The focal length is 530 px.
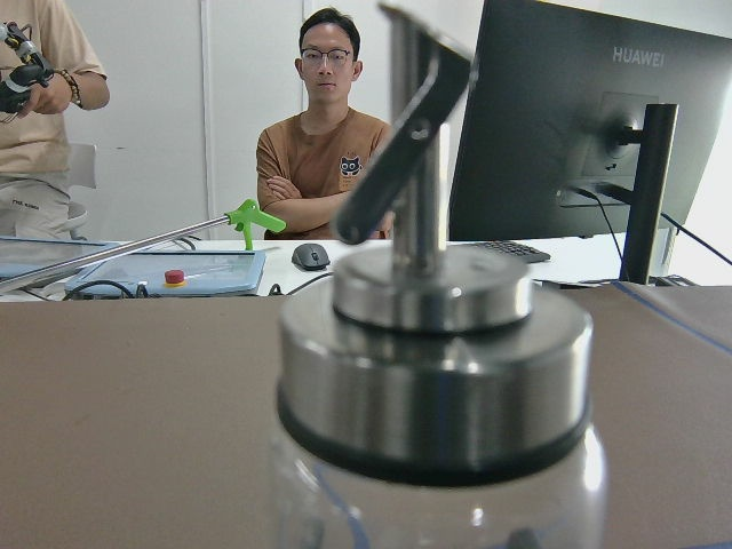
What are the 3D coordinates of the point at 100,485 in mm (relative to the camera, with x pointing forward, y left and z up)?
(294, 149, -119)

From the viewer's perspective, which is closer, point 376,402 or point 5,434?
point 376,402

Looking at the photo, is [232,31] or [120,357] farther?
[232,31]

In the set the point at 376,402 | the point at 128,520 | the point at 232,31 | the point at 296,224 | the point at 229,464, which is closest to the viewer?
the point at 376,402

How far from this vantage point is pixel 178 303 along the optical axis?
1.867ft

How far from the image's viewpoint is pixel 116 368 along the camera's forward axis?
0.42 meters

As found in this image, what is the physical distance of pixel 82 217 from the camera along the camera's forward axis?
173.7 centimetres

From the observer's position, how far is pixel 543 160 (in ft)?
2.47

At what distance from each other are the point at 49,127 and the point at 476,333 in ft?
5.41

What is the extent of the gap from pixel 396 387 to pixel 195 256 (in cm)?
88.7

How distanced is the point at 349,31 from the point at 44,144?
3.008 feet

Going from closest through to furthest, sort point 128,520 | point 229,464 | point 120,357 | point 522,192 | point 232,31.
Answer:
point 128,520
point 229,464
point 120,357
point 522,192
point 232,31

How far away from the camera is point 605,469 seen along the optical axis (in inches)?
12.93

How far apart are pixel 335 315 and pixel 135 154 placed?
239.9 centimetres

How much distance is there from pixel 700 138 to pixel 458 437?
907 mm

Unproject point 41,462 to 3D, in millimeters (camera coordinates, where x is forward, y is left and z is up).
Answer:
(310, 192, -112)

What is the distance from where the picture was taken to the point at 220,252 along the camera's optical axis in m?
1.04

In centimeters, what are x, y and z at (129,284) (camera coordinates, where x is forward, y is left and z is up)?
(84.1, 37.8, -1.8)

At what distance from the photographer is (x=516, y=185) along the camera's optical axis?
29.70 inches

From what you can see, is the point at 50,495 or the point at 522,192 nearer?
the point at 50,495

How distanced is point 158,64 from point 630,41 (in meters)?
2.05

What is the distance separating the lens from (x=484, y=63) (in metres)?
0.66

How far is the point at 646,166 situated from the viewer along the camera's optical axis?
74.1 centimetres
